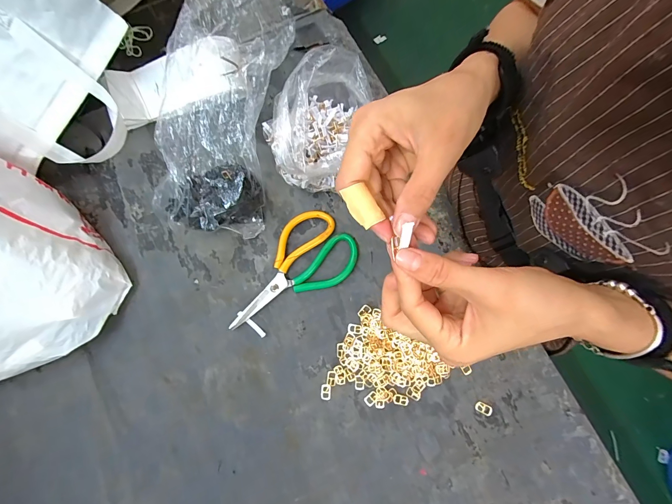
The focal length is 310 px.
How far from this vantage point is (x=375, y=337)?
408 millimetres

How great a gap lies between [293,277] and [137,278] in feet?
0.711

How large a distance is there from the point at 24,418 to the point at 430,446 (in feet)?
1.707

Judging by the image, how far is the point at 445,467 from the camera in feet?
1.247

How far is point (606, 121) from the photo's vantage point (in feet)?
0.605

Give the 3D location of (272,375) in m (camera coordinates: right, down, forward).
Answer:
(-0.082, 0.159, 0.406)

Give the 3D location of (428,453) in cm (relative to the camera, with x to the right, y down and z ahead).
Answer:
(11.4, 24.7, 38.4)

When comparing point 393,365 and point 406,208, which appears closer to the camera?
point 406,208

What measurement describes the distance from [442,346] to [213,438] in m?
0.345

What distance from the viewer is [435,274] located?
0.604 feet

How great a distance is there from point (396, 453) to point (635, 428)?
1192 mm

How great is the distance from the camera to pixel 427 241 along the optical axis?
0.207 m

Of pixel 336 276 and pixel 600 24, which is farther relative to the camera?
pixel 336 276

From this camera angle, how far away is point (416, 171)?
186mm

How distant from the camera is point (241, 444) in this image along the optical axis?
39.1 centimetres

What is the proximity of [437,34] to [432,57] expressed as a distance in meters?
0.086

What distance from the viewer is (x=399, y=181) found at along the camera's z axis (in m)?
0.228

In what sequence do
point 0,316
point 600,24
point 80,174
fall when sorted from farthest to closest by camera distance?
point 80,174, point 0,316, point 600,24

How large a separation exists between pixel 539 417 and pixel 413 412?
0.154 metres

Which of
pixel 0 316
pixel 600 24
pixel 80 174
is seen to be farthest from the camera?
pixel 80 174

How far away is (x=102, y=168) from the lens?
460 mm

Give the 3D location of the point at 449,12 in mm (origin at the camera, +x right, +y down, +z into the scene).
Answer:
(491, -1036, 1358)
